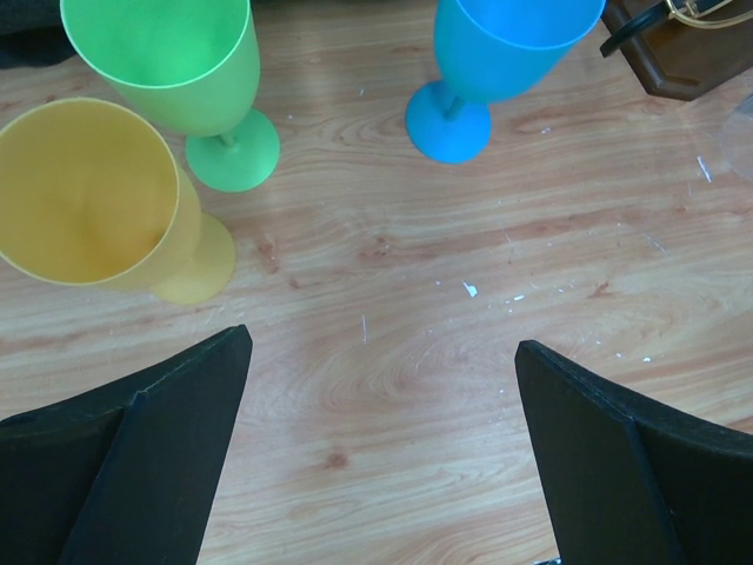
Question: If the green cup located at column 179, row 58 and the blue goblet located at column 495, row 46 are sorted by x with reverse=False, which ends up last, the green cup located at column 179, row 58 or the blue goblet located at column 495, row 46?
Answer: the blue goblet

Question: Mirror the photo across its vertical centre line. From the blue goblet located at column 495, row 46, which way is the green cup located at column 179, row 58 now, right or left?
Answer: right

